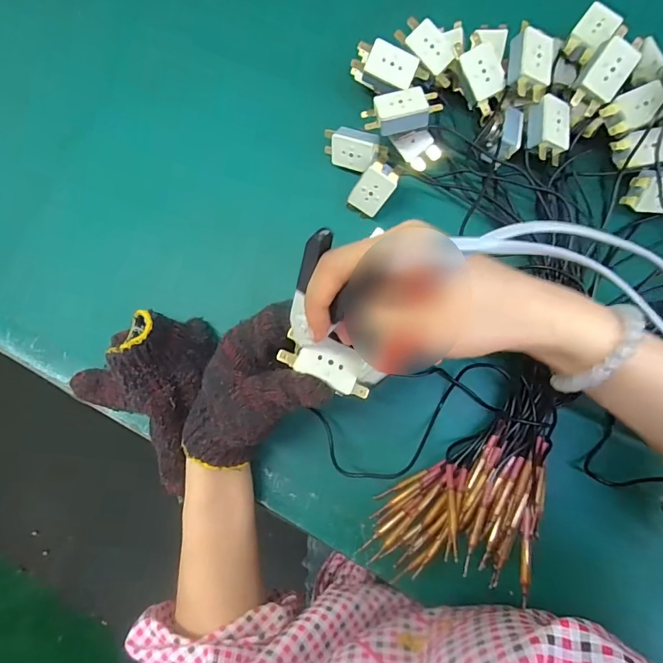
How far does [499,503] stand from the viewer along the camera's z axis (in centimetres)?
31.0

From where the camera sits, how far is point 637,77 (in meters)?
0.346

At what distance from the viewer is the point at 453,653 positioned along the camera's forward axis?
217 millimetres

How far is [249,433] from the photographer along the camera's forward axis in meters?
0.279

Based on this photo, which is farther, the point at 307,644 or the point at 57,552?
the point at 57,552

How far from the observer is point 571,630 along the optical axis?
0.657 ft

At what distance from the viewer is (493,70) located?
0.339 metres

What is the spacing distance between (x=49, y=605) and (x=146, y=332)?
1226 mm

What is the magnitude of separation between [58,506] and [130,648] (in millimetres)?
1022

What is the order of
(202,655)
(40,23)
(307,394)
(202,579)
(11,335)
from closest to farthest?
(307,394), (202,655), (202,579), (11,335), (40,23)

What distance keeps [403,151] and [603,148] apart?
15.8 cm

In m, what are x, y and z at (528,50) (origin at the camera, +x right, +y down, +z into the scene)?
(0.147, -0.210, 0.323)

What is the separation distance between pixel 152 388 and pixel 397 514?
0.212 m

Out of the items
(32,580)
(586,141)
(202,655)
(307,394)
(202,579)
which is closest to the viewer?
(307,394)

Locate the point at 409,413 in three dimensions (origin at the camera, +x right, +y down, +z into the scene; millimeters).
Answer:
(65, 69, 363)

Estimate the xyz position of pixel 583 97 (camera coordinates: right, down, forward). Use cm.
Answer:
(19.5, -18.1, 33.5)

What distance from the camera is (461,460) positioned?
33.0cm

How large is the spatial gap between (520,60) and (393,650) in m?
0.411

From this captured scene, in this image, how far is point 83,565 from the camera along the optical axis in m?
1.138

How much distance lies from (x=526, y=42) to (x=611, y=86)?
0.235 feet

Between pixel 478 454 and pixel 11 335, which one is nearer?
pixel 478 454

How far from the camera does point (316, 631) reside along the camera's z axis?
0.961 ft
